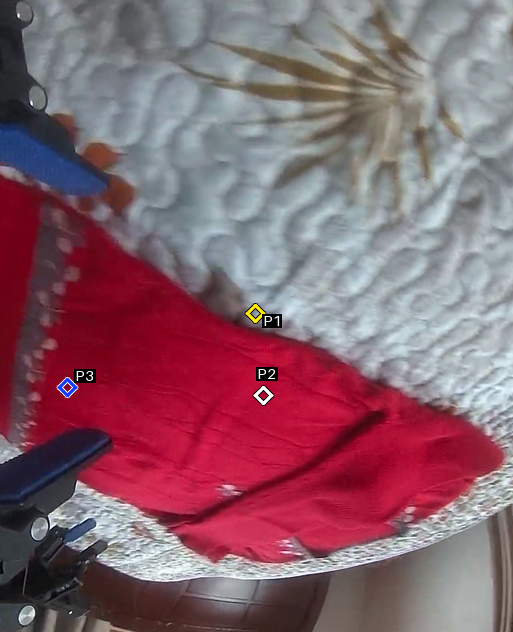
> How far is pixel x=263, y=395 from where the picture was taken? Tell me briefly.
The camera is separated from pixel x=263, y=395 by 9.2in.
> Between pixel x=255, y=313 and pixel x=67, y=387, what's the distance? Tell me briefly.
Pixel x=67, y=387 lies at a distance from pixel x=255, y=313 of about 7.4in.
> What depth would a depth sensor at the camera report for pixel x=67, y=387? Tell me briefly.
Looking through the camera, pixel x=67, y=387 is about 10.3in away.
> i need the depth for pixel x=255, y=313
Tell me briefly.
In camera coordinates, pixel x=255, y=313 has a depth of 7.7in.
